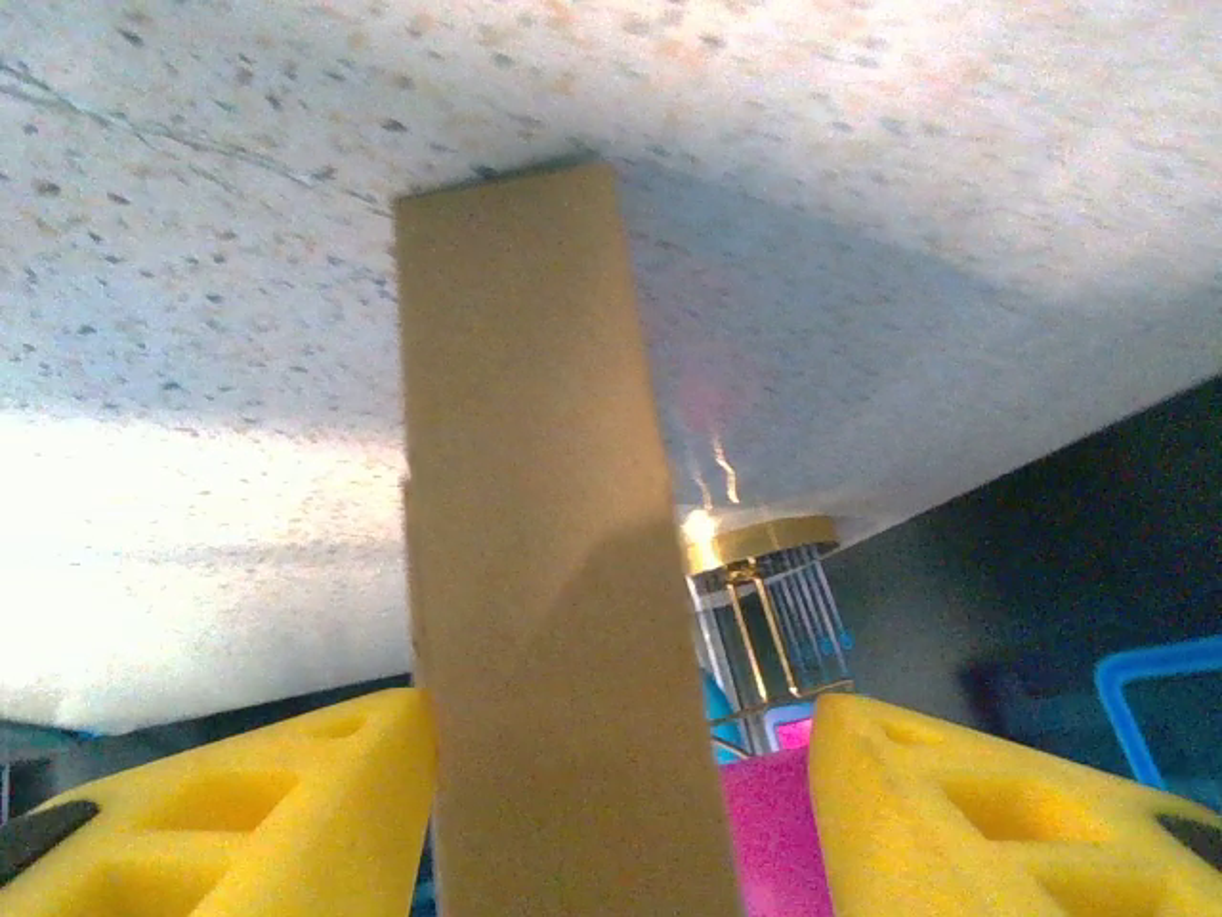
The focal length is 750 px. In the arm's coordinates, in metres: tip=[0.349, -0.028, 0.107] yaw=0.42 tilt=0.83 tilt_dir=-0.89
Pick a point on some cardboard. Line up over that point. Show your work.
Cardboard: at (579, 801)
Going straight down, the gripper lands at: (463, 125)
Error right in the picture ≈ -0.009 m, after correcting for the viewing angle (in raw pixels, the point is right of the landing spot)
Error up in the picture ≈ -0.015 m
Picture right, in the arm's axes = (cos(yaw), sin(yaw)) = (cos(0.42), sin(0.42)) = (0.913, 0.408)
Picture up, in the arm's axes = (-sin(yaw), cos(yaw)) = (-0.408, 0.913)
Move = error right × picture right + error up × picture up = -0.009 × (0.913, 0.408) + (-0.015) × (-0.408, 0.913) = (-0.002, -0.017) m
Target = tip + move = (0.349, -0.028) + (-0.002, -0.017) = (0.347, -0.045) m
Distance to move = √((-0.002)² + (-0.017)²) = 0.017 m
Lined up to begin with (within 0.02 m)? 0.017 < 0.02, so yes
